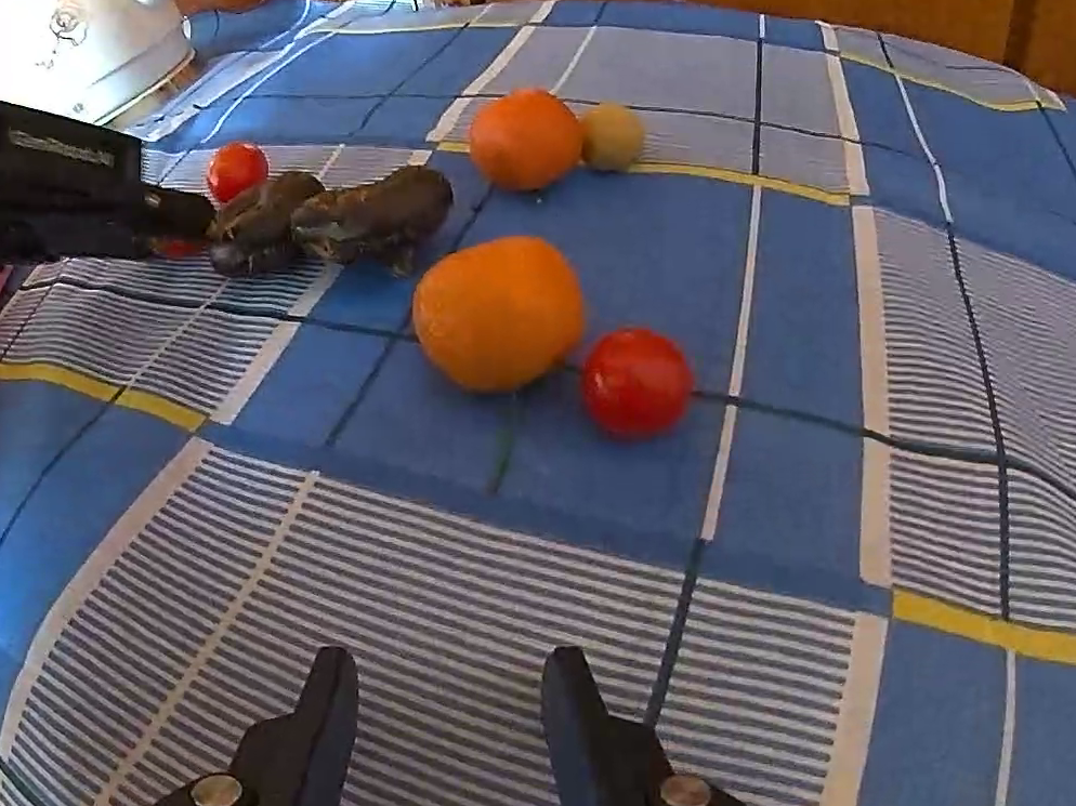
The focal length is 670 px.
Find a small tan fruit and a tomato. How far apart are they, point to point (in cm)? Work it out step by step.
Small tan fruit: pixel (614, 136), depth: about 21.1 cm
Tomato: pixel (638, 383), depth: about 14.2 cm
Gap across the image: about 10.5 cm
Depth gap = 21.1 - 14.2 = 6.9 cm
Straight-line distance = sqrt(gap across the image^2 + depth gap^2) = sqrt(10.5^2 + 6.9^2) = 12.6 cm
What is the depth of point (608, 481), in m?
0.150
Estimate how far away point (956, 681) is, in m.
0.105
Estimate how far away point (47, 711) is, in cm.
13.4
